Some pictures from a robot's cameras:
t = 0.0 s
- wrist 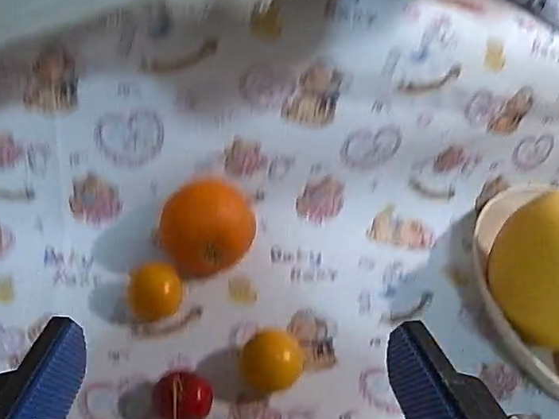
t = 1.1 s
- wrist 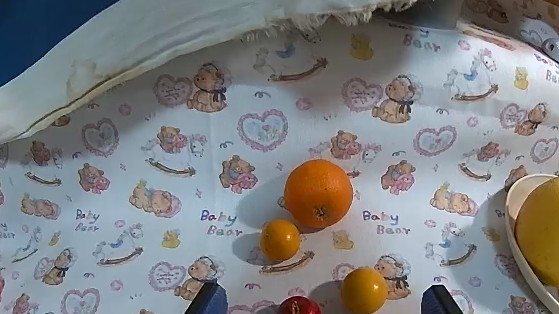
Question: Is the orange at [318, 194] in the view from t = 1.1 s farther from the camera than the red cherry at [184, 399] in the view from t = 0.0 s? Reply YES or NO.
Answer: YES.

